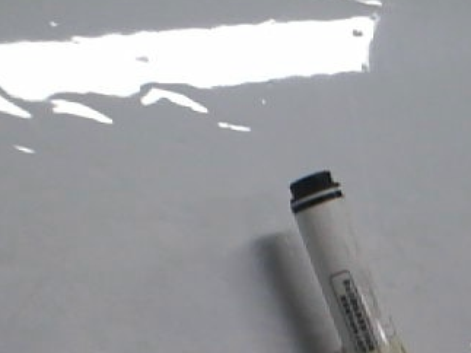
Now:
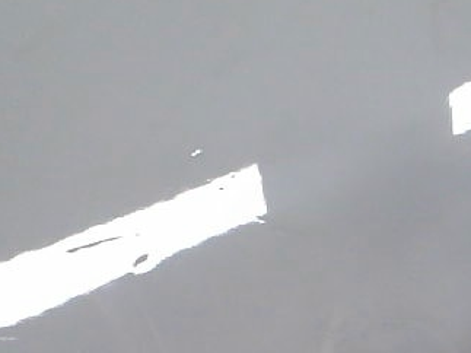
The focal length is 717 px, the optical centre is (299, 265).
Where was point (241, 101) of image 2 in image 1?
out of view
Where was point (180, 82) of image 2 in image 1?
out of view
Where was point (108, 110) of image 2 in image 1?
out of view
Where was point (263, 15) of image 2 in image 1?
out of view
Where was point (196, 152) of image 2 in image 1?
out of view
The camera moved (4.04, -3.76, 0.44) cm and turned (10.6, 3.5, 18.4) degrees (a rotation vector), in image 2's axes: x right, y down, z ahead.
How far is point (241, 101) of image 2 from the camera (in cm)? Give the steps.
Same point in image 1: out of view, so can't triangulate
Depth by eye ≈ 30.3 cm
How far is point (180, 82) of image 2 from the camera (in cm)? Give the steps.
Same point in image 1: out of view, so can't triangulate
Depth by eye ≈ 29.8 cm
